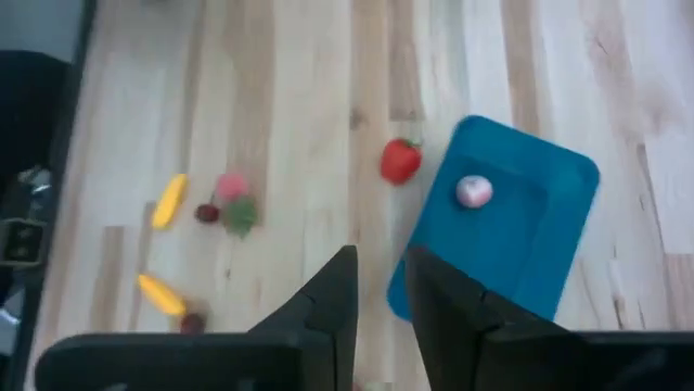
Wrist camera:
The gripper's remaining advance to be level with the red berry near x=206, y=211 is 23cm.
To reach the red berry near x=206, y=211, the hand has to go left.
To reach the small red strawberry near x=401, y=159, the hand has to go right.
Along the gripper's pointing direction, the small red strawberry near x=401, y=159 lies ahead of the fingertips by 24cm.
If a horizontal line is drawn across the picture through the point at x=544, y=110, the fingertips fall below it.
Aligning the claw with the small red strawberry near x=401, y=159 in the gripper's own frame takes 4cm to the right and 3cm down.
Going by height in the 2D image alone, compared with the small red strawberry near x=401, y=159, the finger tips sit lower.
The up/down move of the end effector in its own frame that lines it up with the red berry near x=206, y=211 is 8cm down.
